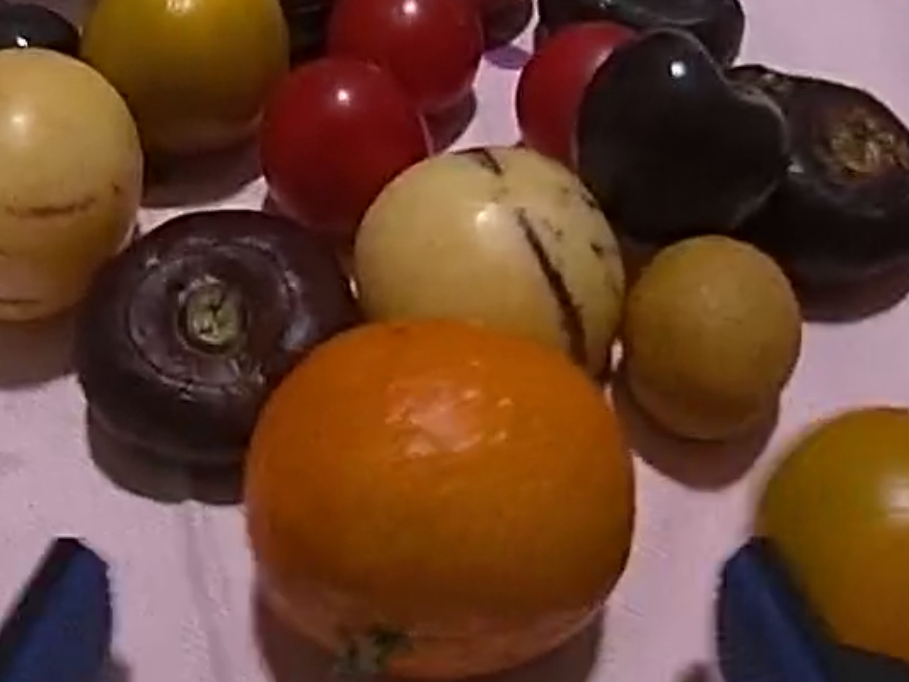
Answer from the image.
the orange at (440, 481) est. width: 0.043 m.
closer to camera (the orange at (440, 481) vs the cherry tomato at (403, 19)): The orange.
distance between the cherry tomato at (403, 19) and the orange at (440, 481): 0.103 m.
